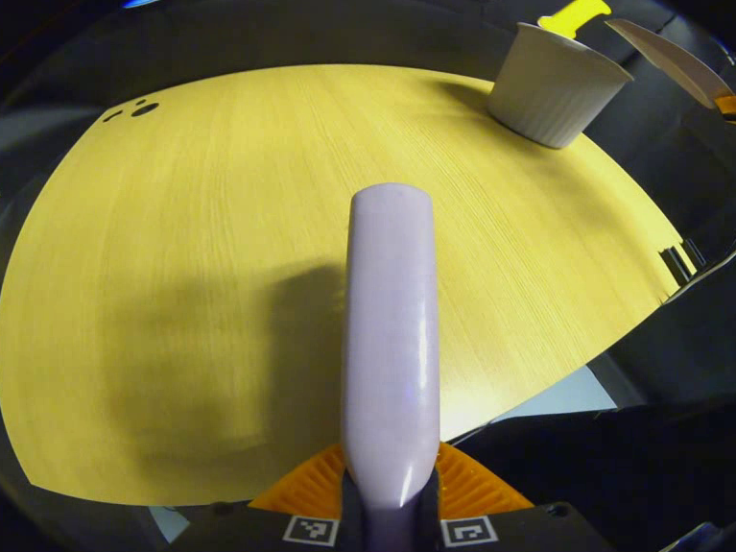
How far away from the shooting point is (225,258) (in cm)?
22.6

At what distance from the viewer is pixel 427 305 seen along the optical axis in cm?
12.1

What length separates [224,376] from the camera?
0.177m

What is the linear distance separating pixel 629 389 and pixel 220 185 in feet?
5.687

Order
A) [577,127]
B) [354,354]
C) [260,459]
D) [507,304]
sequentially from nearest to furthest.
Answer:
[354,354]
[260,459]
[507,304]
[577,127]

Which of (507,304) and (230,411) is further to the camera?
(507,304)

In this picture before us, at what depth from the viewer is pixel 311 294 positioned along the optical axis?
219 mm

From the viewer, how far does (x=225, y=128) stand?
0.329 m

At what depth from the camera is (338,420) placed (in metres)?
0.173

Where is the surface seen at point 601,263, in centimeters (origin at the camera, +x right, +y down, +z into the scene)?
(28.1, -2.5, 29.4)

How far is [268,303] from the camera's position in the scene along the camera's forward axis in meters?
0.210

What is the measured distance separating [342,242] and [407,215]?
11.7 centimetres

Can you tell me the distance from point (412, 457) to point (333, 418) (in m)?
0.094

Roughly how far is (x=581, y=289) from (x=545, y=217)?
109mm

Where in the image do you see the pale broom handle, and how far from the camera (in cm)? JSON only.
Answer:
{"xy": [392, 336], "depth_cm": 11.3}

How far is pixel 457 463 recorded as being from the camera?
0.101 m

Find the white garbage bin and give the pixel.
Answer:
[555,86]

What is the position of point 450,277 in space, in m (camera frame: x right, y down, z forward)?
(0.068, 0.001, 0.247)

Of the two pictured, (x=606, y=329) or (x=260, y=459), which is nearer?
(x=260, y=459)
